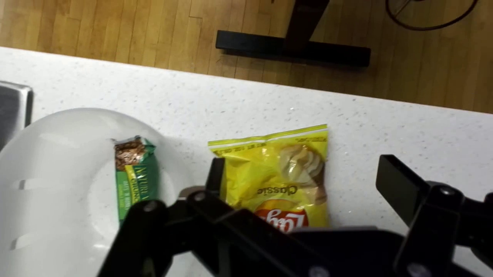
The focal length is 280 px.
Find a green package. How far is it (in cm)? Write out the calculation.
Pixel: (137, 184)
Edge pixels: (116, 180), (158, 177)
Apparent size = √((158 − 116)² + (180 − 177)²) = 42 px
Physical size ≈ 4.3 cm
Depth = focal length × physical size / apparent size = 280 × 4.3 / 42 = 28.7 cm
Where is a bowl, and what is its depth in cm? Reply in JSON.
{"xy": [50, 154], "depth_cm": 28.6}
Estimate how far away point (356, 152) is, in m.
0.334
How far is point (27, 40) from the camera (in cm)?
120.9
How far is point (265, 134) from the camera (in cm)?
33.3
